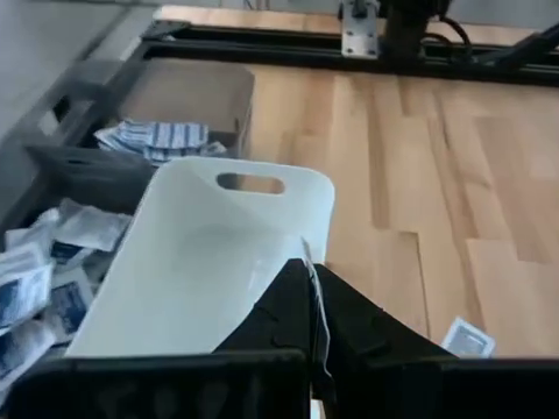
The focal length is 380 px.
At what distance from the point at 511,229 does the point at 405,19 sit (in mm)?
299

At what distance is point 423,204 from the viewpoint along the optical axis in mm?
378

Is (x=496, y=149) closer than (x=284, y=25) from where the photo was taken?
Yes

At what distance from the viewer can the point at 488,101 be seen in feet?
1.618

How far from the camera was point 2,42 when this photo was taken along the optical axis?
7.696 feet

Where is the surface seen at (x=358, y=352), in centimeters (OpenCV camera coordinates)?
(1.3, 2.3, 6.1)

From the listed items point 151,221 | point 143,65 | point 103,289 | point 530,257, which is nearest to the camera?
point 103,289

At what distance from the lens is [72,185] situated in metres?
0.338

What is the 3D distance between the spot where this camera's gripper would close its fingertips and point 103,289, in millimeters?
164

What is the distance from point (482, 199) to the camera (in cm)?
38.3

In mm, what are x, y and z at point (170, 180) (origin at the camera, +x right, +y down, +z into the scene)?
(-86, -22, 298)

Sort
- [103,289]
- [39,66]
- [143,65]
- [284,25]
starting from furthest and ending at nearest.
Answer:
[39,66], [284,25], [143,65], [103,289]

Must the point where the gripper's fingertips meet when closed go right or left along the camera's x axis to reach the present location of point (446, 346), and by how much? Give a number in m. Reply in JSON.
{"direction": "right", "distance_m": 0.117}

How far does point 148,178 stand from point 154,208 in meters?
0.053

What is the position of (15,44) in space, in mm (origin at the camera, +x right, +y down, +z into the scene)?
(-1654, -1032, 2336)

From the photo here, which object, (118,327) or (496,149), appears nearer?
(118,327)

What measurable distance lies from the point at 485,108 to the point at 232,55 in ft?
1.158

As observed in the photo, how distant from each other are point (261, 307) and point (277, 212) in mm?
252

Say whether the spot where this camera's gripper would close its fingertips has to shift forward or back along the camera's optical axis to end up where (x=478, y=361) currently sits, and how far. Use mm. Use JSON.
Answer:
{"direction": "back", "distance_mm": 73}

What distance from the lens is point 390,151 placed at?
0.429 metres

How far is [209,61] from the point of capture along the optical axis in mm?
554

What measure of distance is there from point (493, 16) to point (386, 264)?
22.22 inches

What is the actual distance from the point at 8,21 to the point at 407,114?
10.155ft

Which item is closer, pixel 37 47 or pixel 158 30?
pixel 158 30

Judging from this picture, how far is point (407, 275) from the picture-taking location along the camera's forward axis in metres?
0.326

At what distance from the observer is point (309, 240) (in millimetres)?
331

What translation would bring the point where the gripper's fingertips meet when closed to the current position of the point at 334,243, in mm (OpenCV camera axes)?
(41, 11, 238)
